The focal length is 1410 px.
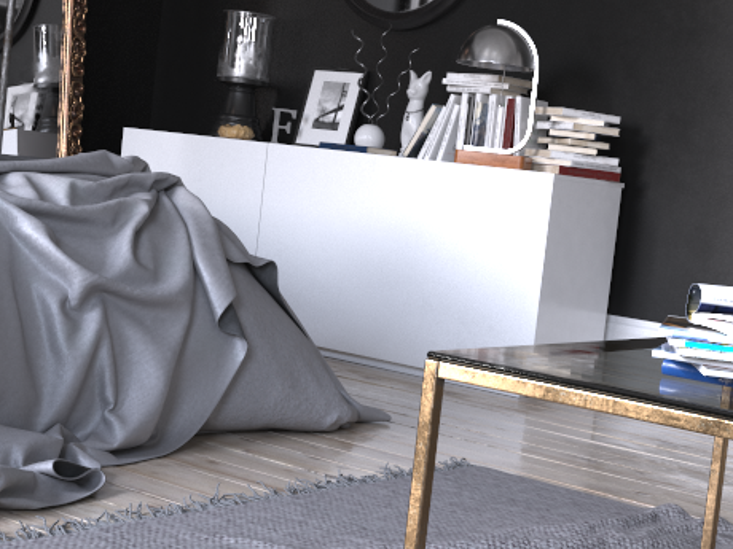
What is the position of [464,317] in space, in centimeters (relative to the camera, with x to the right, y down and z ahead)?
(39, 17, 559)

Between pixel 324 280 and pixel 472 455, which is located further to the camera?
pixel 324 280

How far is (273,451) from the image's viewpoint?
158 inches

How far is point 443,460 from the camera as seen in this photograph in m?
4.12

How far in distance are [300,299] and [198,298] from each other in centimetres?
205

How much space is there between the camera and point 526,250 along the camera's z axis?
5.41 meters

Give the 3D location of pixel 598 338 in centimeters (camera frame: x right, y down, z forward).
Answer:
(96, 26, 578)

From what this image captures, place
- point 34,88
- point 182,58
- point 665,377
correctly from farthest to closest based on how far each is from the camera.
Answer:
point 182,58 > point 34,88 > point 665,377

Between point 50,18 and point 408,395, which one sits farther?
point 50,18

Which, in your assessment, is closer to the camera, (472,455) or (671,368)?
(671,368)

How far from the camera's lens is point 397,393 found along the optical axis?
528 centimetres

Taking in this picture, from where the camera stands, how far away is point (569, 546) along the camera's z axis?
10.4 ft

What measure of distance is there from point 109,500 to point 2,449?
0.94 ft

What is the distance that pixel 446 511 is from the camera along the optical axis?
11.4 ft

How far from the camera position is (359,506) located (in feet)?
11.3

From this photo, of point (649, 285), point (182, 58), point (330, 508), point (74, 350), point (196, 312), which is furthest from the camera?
point (182, 58)

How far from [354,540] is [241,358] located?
1.08m

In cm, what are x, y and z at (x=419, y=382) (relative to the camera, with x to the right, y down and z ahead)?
(21, 43, 562)

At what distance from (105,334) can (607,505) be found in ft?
4.57

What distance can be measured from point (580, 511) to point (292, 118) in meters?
3.80

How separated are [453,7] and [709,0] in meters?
1.27

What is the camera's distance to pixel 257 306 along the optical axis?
4.28 metres

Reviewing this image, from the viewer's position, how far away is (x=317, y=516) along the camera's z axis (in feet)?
10.8
